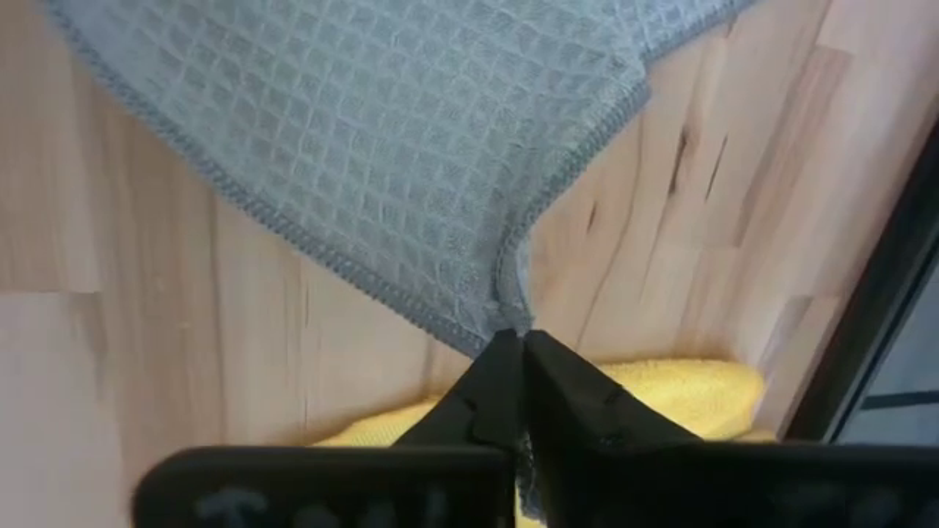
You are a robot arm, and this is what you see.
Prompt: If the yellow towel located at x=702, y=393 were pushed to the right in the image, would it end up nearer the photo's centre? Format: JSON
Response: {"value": "no"}

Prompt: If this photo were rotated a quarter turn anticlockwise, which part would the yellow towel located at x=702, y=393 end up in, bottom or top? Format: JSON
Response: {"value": "top"}

